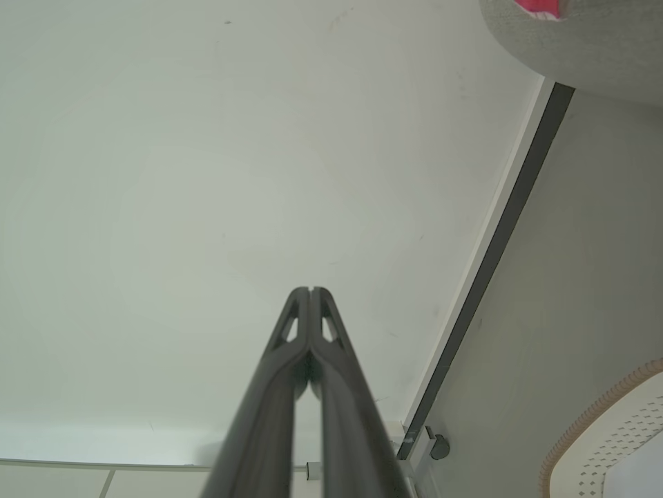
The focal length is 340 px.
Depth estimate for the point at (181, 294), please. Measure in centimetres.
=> That's 72.5cm.
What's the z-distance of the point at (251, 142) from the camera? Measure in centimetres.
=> Roughly 58.8cm.
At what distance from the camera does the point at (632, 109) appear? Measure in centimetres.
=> I'd estimate 49.4cm.
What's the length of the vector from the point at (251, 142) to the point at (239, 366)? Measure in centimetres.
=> My estimate is 56.3cm.
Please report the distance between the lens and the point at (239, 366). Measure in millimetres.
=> It's 851mm away.
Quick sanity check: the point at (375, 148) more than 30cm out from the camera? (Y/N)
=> Y
